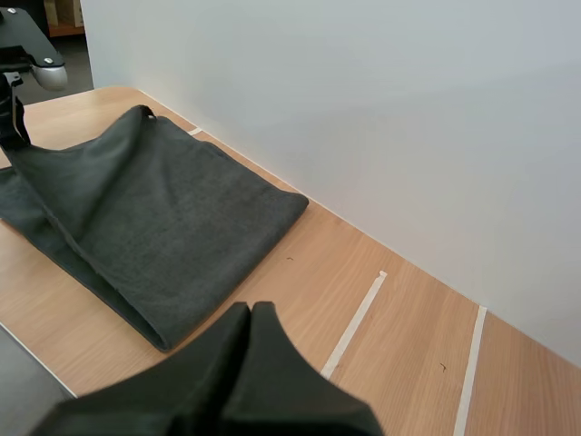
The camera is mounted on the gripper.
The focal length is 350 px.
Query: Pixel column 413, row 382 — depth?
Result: 43.8 centimeters.
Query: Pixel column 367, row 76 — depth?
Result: 48.7 centimeters.
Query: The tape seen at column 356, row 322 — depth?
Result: 48.0 centimeters.
